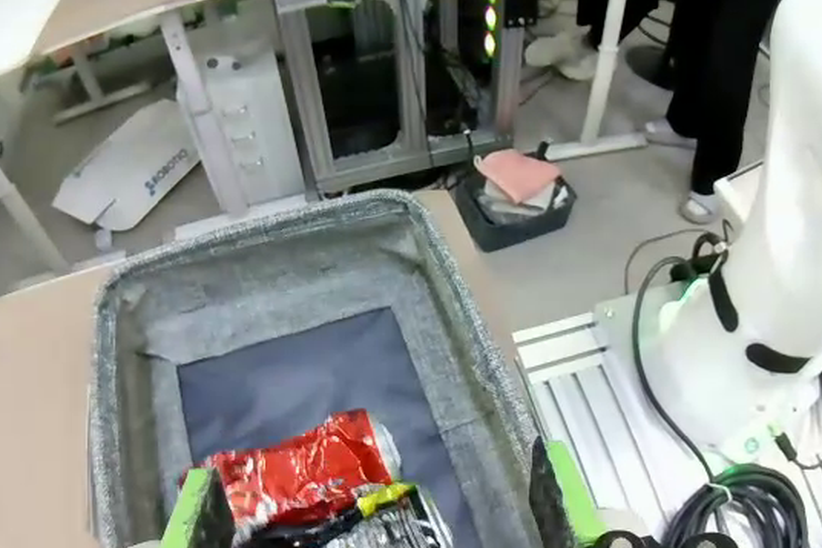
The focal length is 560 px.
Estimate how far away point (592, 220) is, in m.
1.556
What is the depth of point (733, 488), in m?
0.406
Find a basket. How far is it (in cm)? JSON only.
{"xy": [117, 407], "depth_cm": 30.3}
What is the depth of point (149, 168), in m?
1.806
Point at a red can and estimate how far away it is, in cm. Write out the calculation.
Pixel: (302, 468)
Endpoints: (292, 438), (320, 520)
Apparent size = √((320 - 292)² + (520 - 438)²) = 87 px
True size ≈ 4.9 cm
Depth = focal length × true size / apparent size = 560 × 4.9 / 87 = 31.5 cm
